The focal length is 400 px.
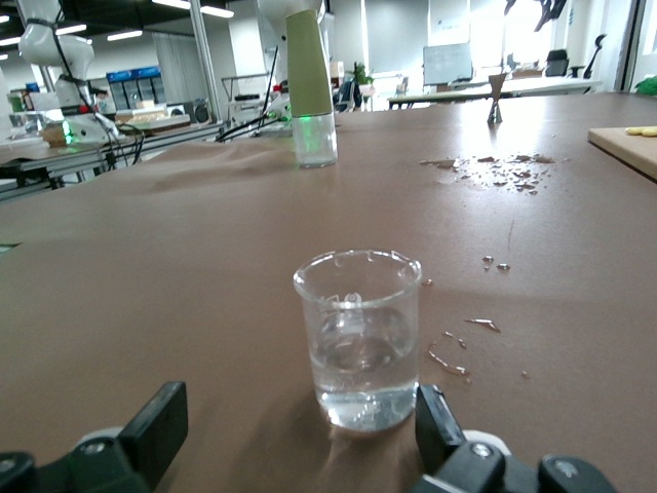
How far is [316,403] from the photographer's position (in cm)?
17.1

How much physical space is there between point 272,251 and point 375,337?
19.8 cm

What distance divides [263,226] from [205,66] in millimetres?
1905

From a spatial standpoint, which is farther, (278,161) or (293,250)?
(278,161)

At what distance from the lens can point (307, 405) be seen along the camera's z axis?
0.560ft

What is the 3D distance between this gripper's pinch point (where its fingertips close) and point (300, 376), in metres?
0.024

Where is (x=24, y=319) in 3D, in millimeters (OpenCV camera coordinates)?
(-207, 48, 265)

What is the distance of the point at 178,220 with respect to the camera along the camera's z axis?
0.450 m

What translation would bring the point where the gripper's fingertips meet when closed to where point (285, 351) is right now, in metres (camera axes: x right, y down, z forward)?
(-0.013, -0.006, 0.043)

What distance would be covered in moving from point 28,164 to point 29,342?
133.2 centimetres

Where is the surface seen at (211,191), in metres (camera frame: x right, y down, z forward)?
(-0.170, -0.081, 0.566)

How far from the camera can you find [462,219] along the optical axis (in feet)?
1.210

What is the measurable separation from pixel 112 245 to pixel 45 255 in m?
0.063

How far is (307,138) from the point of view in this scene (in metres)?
0.657

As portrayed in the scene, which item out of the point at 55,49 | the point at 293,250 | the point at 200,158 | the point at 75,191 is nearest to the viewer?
the point at 293,250

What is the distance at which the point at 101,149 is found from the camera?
4.822 ft

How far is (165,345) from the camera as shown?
0.729ft

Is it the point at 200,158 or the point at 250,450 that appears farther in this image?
the point at 200,158

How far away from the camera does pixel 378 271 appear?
0.206 meters

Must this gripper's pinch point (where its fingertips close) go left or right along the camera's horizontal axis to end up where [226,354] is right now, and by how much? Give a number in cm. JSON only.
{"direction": "left", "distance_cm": 4.5}

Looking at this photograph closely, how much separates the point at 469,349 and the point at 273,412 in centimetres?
9.8

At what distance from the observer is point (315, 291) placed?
0.194 m

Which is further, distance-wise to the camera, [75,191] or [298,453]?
[75,191]

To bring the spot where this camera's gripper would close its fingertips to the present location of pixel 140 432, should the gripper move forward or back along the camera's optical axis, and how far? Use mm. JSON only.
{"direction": "back", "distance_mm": 50}

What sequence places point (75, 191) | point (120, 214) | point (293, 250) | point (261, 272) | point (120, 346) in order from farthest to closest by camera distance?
point (75, 191) > point (120, 214) > point (293, 250) > point (261, 272) > point (120, 346)

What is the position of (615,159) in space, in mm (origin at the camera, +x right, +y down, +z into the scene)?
(381, -119, 528)

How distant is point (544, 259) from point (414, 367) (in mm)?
164
